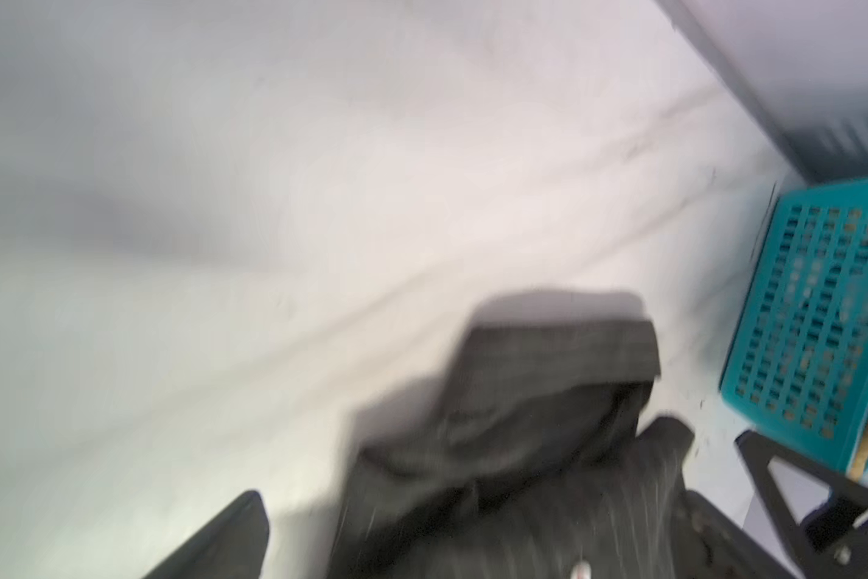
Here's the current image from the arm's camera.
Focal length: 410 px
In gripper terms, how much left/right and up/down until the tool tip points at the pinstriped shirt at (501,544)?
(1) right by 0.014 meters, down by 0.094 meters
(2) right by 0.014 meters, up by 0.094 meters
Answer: (1) right by 0.014 meters, down by 0.094 meters
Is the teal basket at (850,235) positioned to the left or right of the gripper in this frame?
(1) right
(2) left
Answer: (1) right
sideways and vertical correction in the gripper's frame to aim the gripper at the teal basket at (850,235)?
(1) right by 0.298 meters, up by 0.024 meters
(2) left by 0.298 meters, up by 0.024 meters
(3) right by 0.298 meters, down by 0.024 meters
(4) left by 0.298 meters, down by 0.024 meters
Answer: (3) right by 0.298 meters, down by 0.024 meters
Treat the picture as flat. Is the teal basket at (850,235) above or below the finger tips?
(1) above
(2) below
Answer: (1) above
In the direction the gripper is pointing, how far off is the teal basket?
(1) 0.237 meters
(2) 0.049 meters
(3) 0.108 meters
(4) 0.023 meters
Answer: (1) 0.237 meters
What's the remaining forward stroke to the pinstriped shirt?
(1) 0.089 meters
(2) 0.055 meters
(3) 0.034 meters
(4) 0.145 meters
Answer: (2) 0.055 meters
